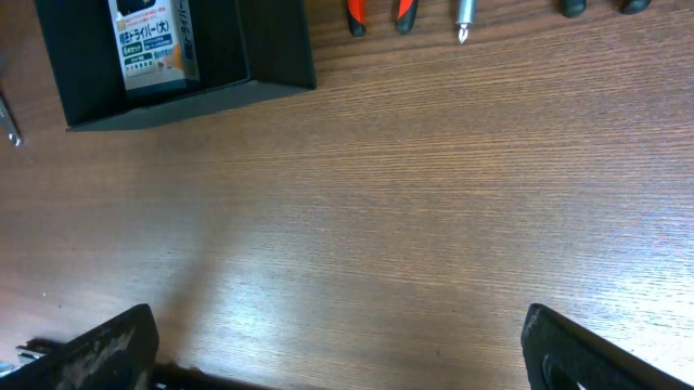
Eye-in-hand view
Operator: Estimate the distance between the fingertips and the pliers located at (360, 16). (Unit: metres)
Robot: 0.229
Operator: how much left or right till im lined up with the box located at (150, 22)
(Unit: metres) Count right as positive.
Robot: -0.172
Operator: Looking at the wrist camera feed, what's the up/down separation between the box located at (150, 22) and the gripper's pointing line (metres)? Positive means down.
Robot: -0.081
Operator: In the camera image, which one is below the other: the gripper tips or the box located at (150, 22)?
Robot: the gripper tips
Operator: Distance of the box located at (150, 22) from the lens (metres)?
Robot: 0.307
